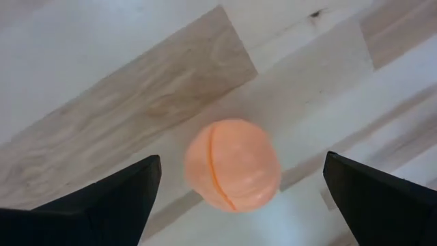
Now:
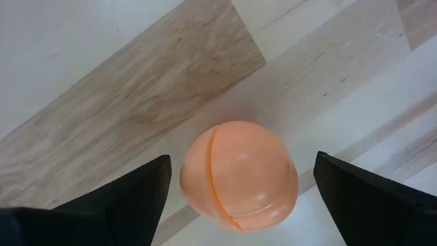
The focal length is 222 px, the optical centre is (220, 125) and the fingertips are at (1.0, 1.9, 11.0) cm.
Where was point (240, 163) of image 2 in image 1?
[235, 153]
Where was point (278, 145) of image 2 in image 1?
[266, 141]
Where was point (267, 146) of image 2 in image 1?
[256, 141]
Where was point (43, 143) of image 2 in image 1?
[66, 130]
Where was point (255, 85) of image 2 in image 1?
[249, 92]
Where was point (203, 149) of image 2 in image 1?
[205, 140]
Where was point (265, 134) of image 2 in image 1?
[255, 132]
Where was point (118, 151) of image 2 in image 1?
[130, 141]
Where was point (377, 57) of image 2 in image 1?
[349, 74]
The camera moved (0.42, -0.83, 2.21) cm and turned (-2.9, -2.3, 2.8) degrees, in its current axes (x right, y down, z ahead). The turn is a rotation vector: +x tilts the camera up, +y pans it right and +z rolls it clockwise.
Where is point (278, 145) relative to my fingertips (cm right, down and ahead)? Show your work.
In image 1: (266, 141)
Lens distortion: small
Corrected for the turn = (266, 141) rotated by (2.9, 2.3, -2.8) degrees = (276, 127)
Disparity in y = 127 - 145 = -18 px
Pixels from centre = 127 - 125 = 2 px
Depth = (focal length * move down - pixels from centre * move ahead) / disparity = (222 * (-0.83) - 2 * 2.21) / (-18) = (-184.26 - 4.42) / (-18) = -188.68 / (-18) = 10.5 cm
Right of the camera = (x - centre x) * depth / focal length = (278 - 220) * 10.5 / 222 = 2.7 cm
Down from the camera = (y - centre y) * depth / focal length = (145 - 125) * 10.5 / 222 = 0.9 cm
From the fingertips = (right, down, depth) - fingertips = (2.7, 0.9, 10.5) - (1.0, 1.9, 11.0) = (1.7, -1.0, -0.5) cm
Would closing now pinch that exact spot? maybe
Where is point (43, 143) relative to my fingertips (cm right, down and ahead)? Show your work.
In image 1: (66, 130)
Lens distortion: small
Corrected for the turn = (66, 130) rotated by (2.9, 2.3, -2.8) degrees = (79, 126)
Disparity in x = 79 - 43 = 36 px
Pixels from centre = 79 - 220 = -141 px
Depth = (focal length * move right - pixels from centre * move ahead) / disparity = (222 * 0.42 - (-141) * 2.21) / 36 = (93.24 - (-311.61)) / 36 = 404.85 / 36 = 11.2 cm
Right of the camera ≈ -9.1 cm
Down from the camera ≈ 1.0 cm
From the fingertips = (right, down, depth) - fingertips = (-9.1, 1.0, 11.2) - (1.0, 1.9, 11.0) = (-10.1, -0.9, 0.2) cm
Would closing now pinch that exact spot? no
